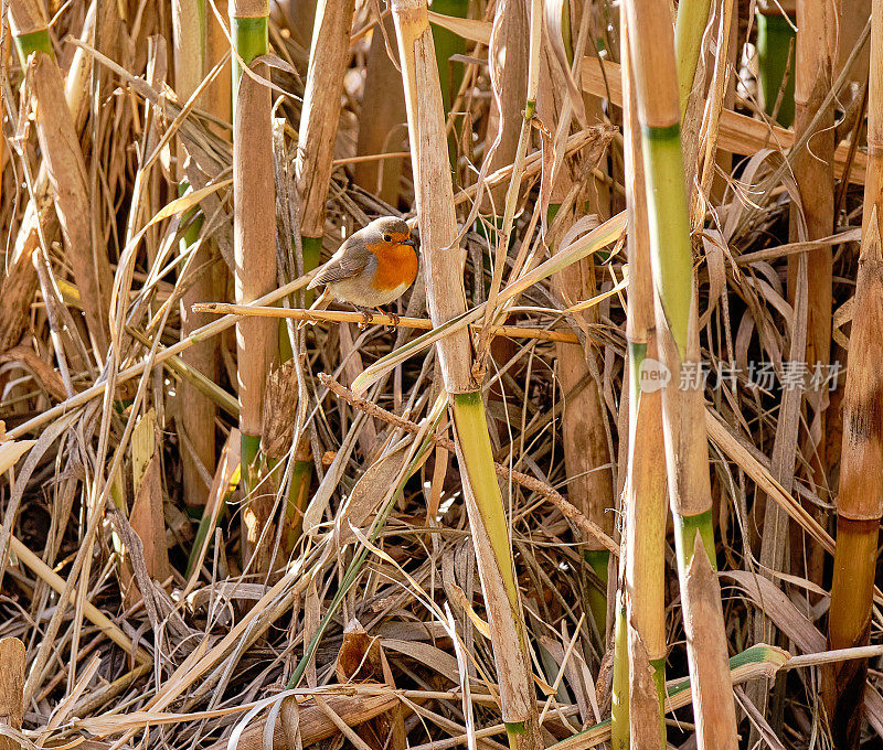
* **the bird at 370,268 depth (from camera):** 1.352 metres
